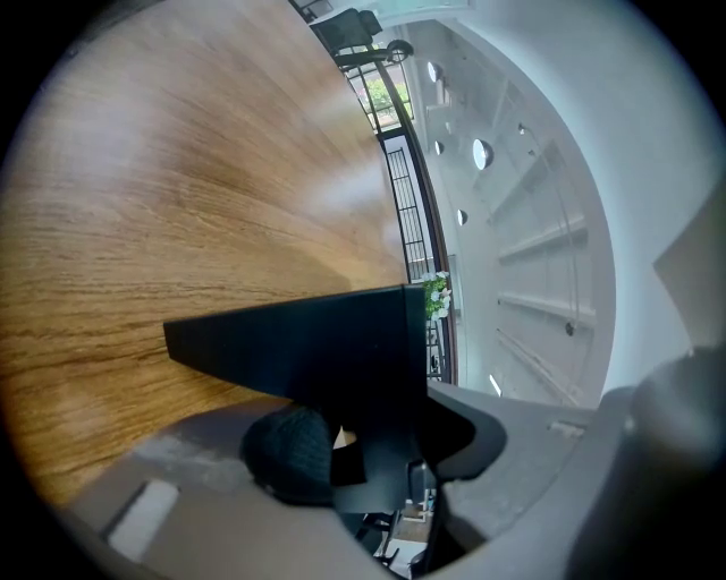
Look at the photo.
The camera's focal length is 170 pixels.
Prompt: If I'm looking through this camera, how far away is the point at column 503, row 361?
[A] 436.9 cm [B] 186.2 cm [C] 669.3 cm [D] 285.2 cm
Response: [A]

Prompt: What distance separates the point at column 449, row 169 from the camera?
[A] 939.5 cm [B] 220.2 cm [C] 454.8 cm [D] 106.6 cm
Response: [C]

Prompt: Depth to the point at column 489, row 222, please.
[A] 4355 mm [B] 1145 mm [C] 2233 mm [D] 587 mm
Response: [A]

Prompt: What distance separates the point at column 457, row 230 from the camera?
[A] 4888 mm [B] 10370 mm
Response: [A]

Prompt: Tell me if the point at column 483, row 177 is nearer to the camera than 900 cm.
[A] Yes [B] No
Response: [A]

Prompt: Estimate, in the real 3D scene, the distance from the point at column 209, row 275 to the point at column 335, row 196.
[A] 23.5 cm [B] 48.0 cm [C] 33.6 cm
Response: [A]

